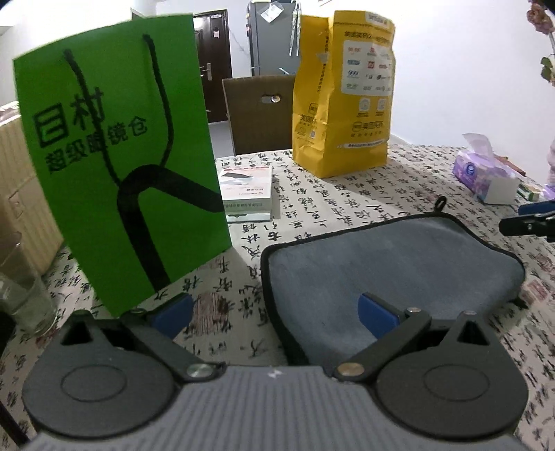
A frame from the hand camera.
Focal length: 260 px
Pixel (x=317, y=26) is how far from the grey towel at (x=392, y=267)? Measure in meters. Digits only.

0.40

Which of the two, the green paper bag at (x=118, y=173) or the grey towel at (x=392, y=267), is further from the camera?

grey towel

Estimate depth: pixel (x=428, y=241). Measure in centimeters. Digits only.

28

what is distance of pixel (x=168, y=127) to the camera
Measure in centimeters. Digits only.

20

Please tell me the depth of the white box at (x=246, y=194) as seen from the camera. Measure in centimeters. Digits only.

38

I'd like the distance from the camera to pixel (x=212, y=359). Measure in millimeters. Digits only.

197

